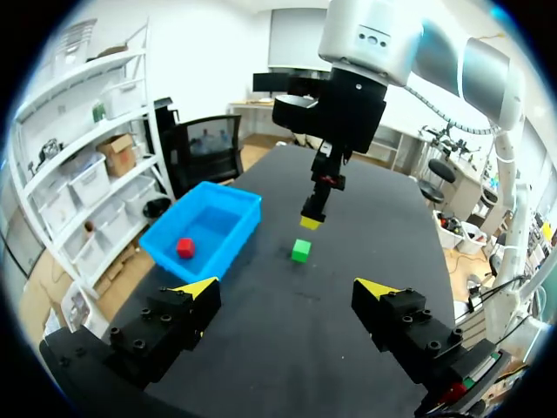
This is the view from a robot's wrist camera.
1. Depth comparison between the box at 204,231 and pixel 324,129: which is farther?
The box at 204,231 sits farther back.
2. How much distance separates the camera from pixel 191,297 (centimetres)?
It's roughly 7 cm from the lens.
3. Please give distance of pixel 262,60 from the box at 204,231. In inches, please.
Around 138 in, point to point.
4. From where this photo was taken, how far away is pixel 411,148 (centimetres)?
Pixel 411,148 sits about 230 cm away.
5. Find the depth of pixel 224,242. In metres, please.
0.29 m or so.
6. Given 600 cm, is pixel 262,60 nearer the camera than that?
yes
